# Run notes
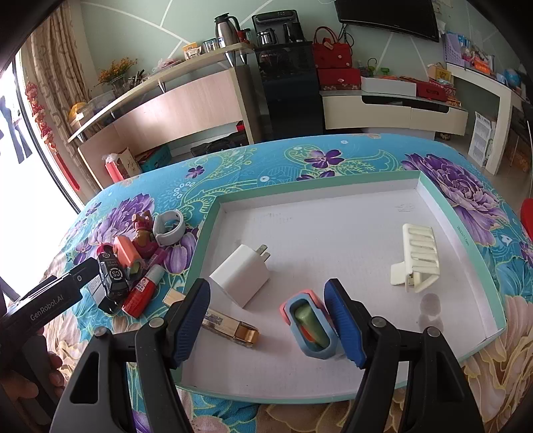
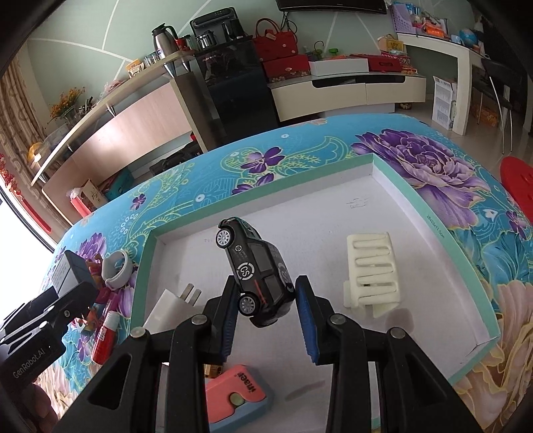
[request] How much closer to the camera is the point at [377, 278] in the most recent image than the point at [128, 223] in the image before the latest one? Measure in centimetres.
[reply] 23.0 cm
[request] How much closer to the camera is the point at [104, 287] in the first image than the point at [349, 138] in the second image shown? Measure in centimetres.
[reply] 9.7 cm
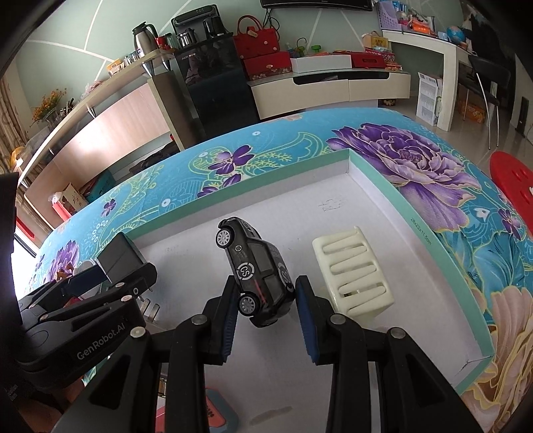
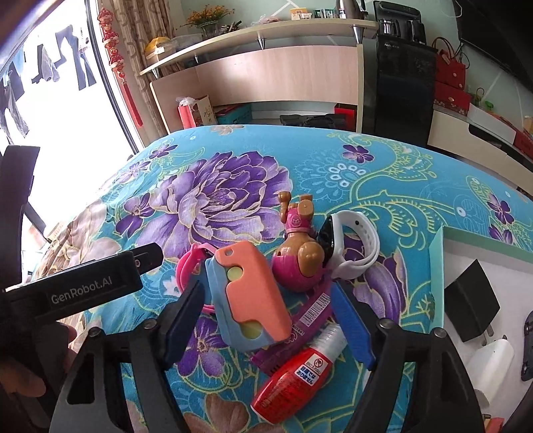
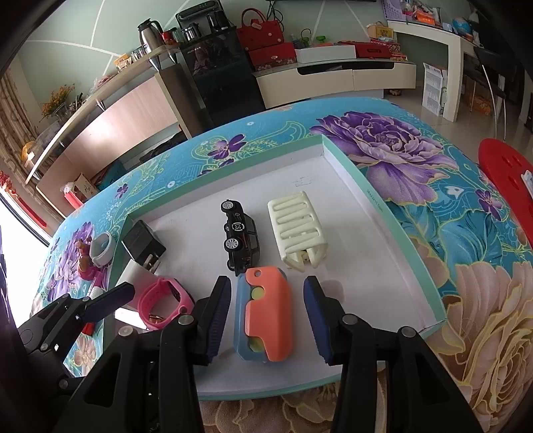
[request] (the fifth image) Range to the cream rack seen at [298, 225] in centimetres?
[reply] 13.4 cm
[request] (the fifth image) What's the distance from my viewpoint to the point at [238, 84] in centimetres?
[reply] 96.1 cm
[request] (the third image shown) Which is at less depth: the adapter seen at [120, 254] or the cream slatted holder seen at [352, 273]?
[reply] The cream slatted holder
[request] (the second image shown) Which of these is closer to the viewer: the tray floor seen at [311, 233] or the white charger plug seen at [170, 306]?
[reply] The white charger plug
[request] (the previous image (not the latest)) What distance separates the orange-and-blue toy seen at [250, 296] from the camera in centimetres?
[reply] 11.3 cm
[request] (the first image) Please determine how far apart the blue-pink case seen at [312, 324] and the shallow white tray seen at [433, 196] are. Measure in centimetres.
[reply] 23.0 cm
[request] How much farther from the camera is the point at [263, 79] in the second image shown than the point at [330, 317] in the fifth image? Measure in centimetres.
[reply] 84.4 cm
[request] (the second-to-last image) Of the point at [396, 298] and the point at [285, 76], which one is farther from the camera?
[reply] The point at [285, 76]
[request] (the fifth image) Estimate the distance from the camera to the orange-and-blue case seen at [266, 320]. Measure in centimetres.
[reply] 12.8 cm
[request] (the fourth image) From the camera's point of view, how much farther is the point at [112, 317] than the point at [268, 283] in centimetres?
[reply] 2.4 cm
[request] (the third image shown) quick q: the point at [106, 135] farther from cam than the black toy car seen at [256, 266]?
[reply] Yes
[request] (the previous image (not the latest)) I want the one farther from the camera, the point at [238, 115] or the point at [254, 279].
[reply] The point at [238, 115]
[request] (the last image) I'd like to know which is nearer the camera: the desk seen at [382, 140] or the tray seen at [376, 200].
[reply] The tray
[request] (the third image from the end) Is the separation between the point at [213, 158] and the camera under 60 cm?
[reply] Yes
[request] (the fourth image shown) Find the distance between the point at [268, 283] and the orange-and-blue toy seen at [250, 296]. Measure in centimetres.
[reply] 1.3 cm
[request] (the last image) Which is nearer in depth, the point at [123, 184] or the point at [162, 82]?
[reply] The point at [123, 184]
